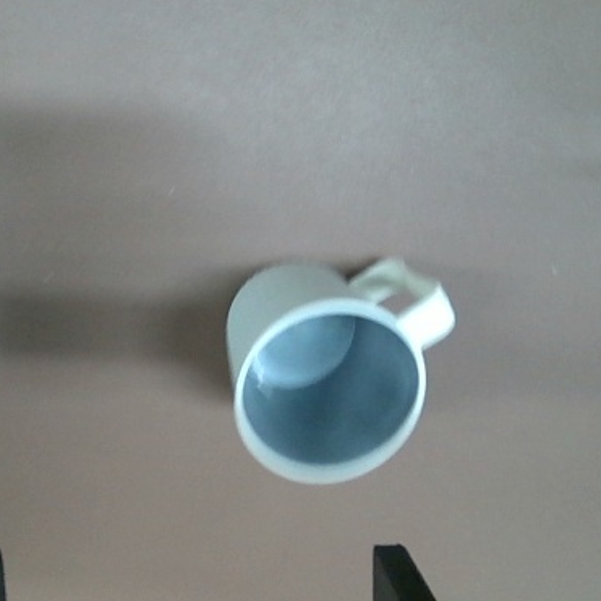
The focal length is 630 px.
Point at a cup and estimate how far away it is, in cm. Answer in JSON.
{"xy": [328, 366], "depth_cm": 36.2}
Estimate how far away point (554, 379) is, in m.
0.385
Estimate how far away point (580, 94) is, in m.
0.330
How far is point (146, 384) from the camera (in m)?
0.366
